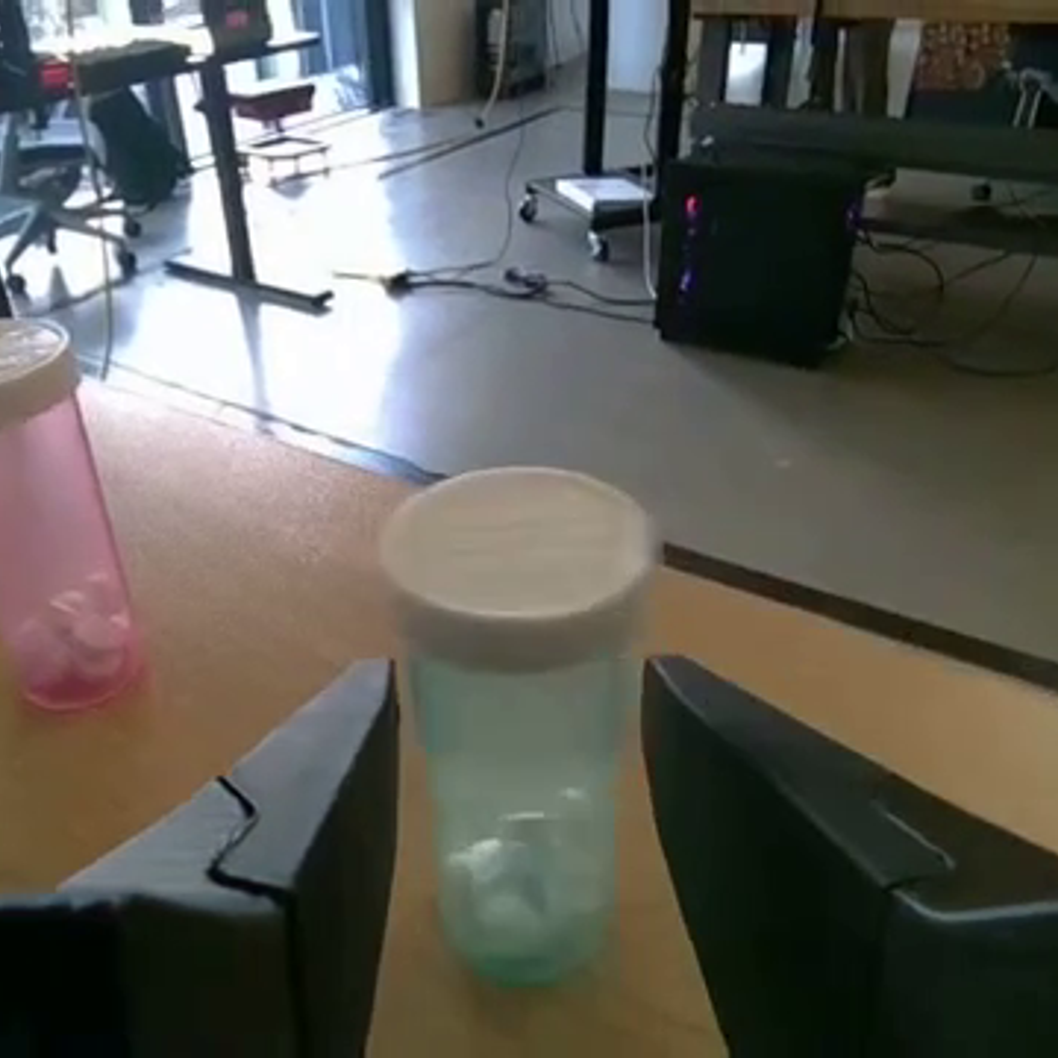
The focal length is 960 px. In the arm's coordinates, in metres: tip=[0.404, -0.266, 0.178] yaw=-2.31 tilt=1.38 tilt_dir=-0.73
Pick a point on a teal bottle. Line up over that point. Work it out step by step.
Teal bottle: pixel (512, 768)
Spot straight below the gripper: (535, 692)
Offset right in the picture ~ -0.003 m
Offset up in the picture ~ -0.014 m
Picture right, in the arm's axes = (cos(yaw), sin(yaw)) = (cos(-2.31), sin(-2.31)) = (-0.674, -0.739)
Picture up, in the arm's axes = (-sin(yaw), cos(yaw)) = (0.739, -0.674)
Move = offset right * picture right + offset up * picture up = -0.003 * (-0.674, -0.739) + (-0.014) * (0.739, -0.674) = (-0.008, 0.012) m
Target = tip + move = (0.404, -0.266) + (-0.008, 0.012) = (0.396, -0.254) m
Distance to move = sqrt((-0.008)**2 + 0.012**2) = 0.014 m
Lined up to begin with (within 0.02 m)? 0.014 < 0.02, so yes
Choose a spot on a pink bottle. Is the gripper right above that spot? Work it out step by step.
Pink bottle: pixel (45, 559)
Spot straight below the gripper: (535, 692)
Offset right in the picture ~ -0.076 m
Offset up in the picture ~ 0.048 m
Picture right, in the arm's axes = (cos(yaw), sin(yaw)) = (cos(-2.31), sin(-2.31)) = (-0.674, -0.739)
Picture up, in the arm's axes = (-sin(yaw), cos(yaw)) = (0.739, -0.674)
Move = offset right * picture right + offset up * picture up = -0.076 * (-0.674, -0.739) + 0.048 * (0.739, -0.674) = (0.087, 0.024) m
Target = tip + move = (0.404, -0.266) + (0.087, 0.024) = (0.491, -0.242) m
Distance to move = sqrt(0.087**2 + 0.024**2) = 0.090 m
Lined up (within 0.02 m)? 0.090 >= 0.02, so no
